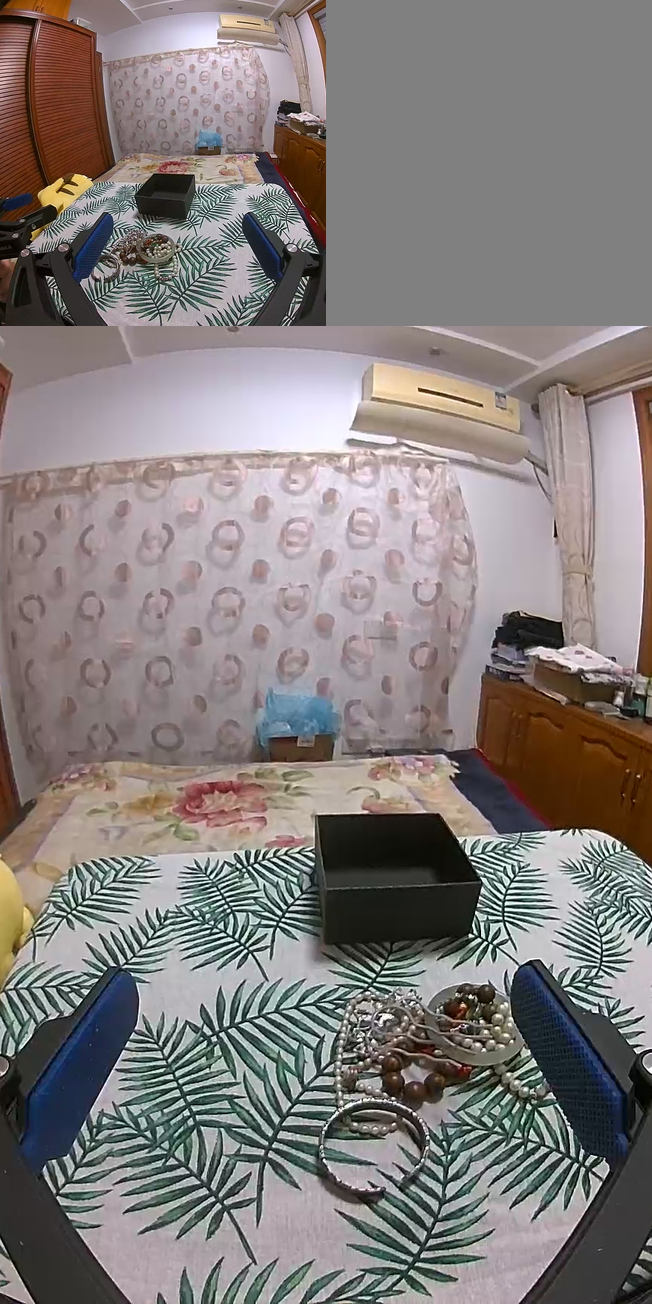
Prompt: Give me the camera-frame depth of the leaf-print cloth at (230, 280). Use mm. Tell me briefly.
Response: About 187 millimetres.

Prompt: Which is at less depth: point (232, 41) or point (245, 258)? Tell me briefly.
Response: Going with point (245, 258).

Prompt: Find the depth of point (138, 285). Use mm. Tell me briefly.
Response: I'd estimate 205 millimetres.

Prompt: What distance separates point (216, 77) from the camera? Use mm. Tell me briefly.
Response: About 1832 millimetres.

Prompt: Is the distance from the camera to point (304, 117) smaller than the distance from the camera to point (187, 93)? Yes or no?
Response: yes

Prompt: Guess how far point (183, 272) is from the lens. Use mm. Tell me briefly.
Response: The depth is 223 millimetres.

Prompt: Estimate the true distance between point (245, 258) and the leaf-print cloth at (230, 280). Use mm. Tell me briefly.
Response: Around 54 millimetres.

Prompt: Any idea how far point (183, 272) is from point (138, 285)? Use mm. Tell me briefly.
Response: I'd say 80 millimetres.

